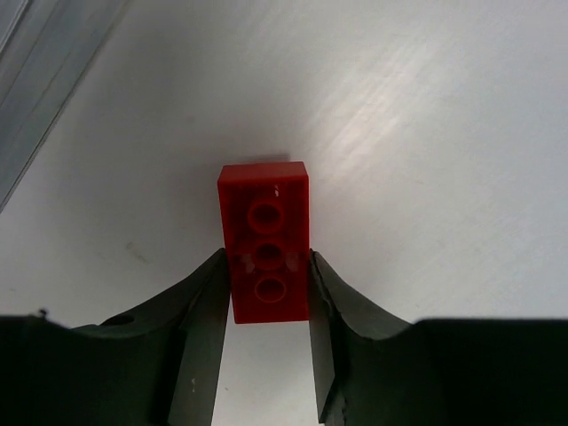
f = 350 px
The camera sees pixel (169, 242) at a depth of 16 centimeters.
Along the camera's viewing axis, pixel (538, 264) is 18 centimeters out.
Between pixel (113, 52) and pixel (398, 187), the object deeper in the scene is pixel (398, 187).
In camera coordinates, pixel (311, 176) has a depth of 15 centimeters.
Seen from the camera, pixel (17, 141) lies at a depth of 15 centimeters.
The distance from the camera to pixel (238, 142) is 15 centimeters.
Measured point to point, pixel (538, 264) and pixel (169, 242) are 19 centimeters apart.
